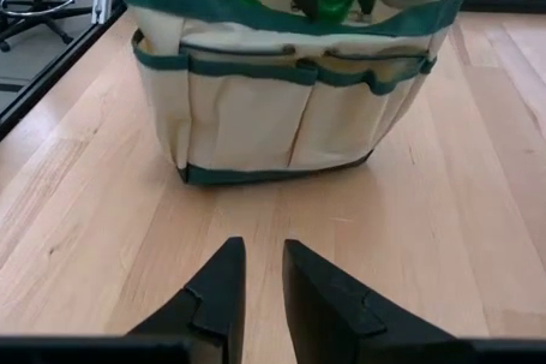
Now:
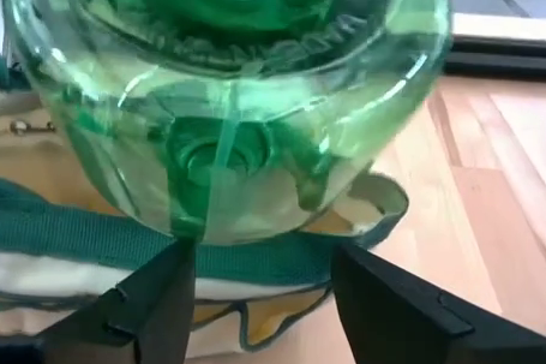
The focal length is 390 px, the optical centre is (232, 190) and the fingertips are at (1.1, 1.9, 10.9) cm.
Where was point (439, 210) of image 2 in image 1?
[450, 91]
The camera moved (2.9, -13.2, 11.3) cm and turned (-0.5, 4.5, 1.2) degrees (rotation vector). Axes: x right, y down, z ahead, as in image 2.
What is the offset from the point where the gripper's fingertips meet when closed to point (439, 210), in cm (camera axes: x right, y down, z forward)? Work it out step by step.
In image 1: (450, 91)
Lens distortion: small
Corrected for the turn = (450, 91) rotated by (0.5, -4.5, -1.2) degrees = (410, 87)
Shift in y = 87 - 210 = -123 px
Pixels from centre = 87 - 190 = -103 px
Depth = (focal length · move down - pixels from centre · move ahead) / shift = (390 · (-13.2) - (-103) · 11.3) / (-123) = (-5148 - (-1163.9)) / (-123) = -3984.1 / (-123) = 32.4 cm
Right of the camera ≈ 17.4 cm
Down from the camera ≈ 1.7 cm
From the fingertips = (right, down, depth) - fingertips = (17.4, 1.7, 32.4) - (1.1, 1.9, 10.9) = (16.3, -0.2, 21.5) cm
Between the fingers? no
